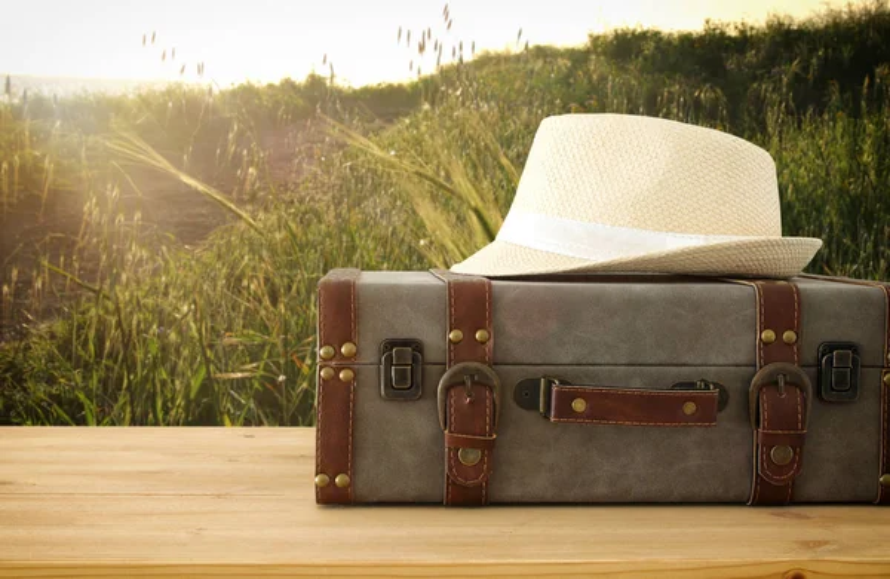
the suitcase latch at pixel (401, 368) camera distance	93.7 centimeters
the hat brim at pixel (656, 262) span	27.5 centimeters
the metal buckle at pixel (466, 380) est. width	4.5 centimeters
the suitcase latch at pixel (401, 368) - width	2.9 centimeters
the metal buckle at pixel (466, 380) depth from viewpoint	93.1 centimeters
